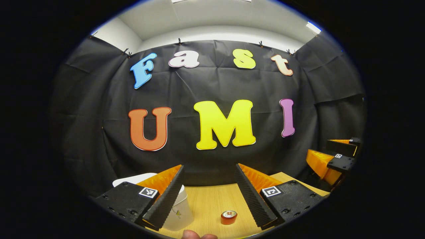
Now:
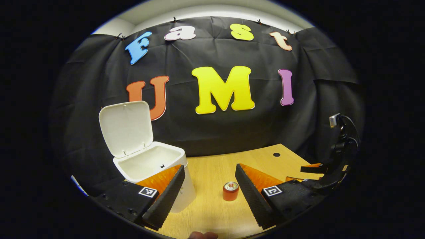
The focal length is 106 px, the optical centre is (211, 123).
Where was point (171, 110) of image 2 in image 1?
[172, 143]
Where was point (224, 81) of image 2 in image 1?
[226, 116]
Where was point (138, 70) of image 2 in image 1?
[141, 97]
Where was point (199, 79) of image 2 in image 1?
[201, 115]
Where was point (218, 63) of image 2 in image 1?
[220, 97]
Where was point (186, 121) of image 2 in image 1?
[187, 155]
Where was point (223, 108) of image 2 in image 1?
[224, 144]
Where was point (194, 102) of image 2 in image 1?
[195, 137]
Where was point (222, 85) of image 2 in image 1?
[223, 121]
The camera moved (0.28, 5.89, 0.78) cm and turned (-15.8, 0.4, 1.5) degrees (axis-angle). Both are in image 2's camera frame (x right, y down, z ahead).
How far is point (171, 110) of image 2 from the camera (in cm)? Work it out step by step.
In image 1: (172, 143)
Lens distortion: too large to triangulate
Depth: about 57.6 cm
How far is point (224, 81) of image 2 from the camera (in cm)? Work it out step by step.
In image 1: (226, 116)
Lens distortion: too large to triangulate
Depth: about 55.1 cm
